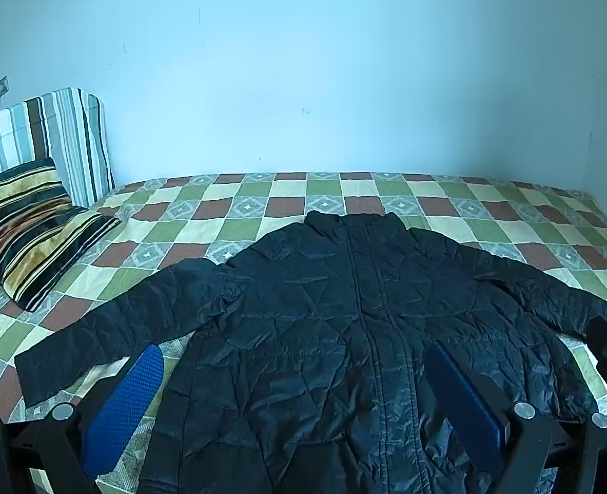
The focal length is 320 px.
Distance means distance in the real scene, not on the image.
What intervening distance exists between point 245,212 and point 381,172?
1.521ft

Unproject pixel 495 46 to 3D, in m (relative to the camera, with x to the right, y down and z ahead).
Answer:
(0.608, -0.634, 0.714)

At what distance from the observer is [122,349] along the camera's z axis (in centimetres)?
39.6

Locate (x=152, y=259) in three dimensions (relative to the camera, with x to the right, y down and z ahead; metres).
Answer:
(-0.328, 0.025, 0.636)

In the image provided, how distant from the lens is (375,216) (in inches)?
26.90

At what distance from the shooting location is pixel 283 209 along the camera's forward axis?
78.5cm

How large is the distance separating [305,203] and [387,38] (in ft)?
1.856

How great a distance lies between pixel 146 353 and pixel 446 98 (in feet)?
3.357

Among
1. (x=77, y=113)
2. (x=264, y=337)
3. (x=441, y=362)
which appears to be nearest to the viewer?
(x=441, y=362)

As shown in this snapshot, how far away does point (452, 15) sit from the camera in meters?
0.691

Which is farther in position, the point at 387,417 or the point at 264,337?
the point at 264,337

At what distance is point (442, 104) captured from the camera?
84.7cm

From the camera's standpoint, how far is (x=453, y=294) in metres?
0.476

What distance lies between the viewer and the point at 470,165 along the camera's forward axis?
0.927m

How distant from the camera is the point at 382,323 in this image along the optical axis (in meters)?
0.432

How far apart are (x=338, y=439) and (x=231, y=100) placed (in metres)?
0.962

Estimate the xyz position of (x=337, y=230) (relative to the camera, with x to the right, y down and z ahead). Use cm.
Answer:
(6.9, -3.3, 64.1)

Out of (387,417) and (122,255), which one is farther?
(122,255)

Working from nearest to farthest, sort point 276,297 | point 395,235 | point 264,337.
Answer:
point 264,337 → point 276,297 → point 395,235

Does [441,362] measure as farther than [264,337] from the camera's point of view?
No

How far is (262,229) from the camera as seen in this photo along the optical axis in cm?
71.2

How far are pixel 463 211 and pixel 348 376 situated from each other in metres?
0.589

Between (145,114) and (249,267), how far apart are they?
0.799 m
